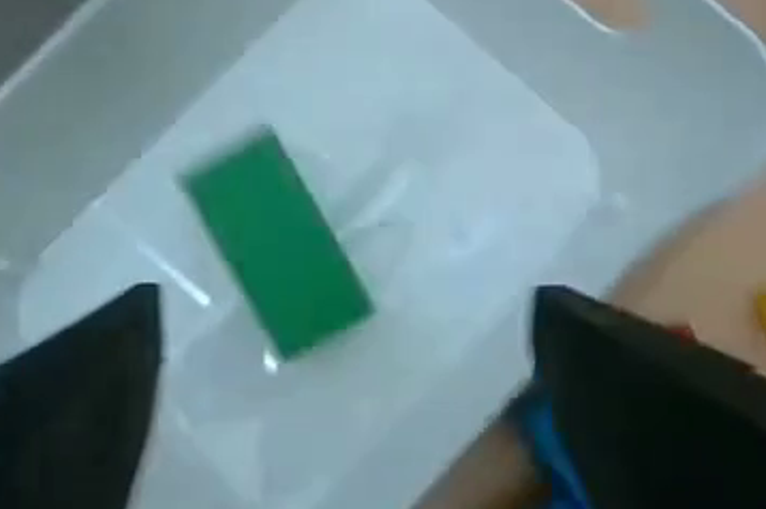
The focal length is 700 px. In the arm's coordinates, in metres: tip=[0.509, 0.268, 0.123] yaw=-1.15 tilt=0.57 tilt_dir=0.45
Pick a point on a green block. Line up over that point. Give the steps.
Green block: at (304, 289)
Where the gripper would land: (325, 345)
Gap right in the picture ≈ -0.006 m
Gap up in the picture ≈ 0.017 m
Picture right, in the arm's axes = (cos(yaw), sin(yaw)) = (cos(-1.15), sin(-1.15)) = (0.408, -0.913)
Picture up, in the arm's axes = (-sin(yaw), cos(yaw)) = (0.913, 0.408)
Move = gap right · picture right + gap up · picture up = -0.006 · (0.408, -0.913) + 0.017 · (0.913, 0.408) = (0.013, 0.012) m
Goal = tip + move = (0.509, 0.268) + (0.013, 0.012) = (0.522, 0.280) m
Length of the move = √(0.013² + 0.012²) = 0.018 m
Lined up before moving (within 0.02 m)? 0.018 < 0.02, so yes
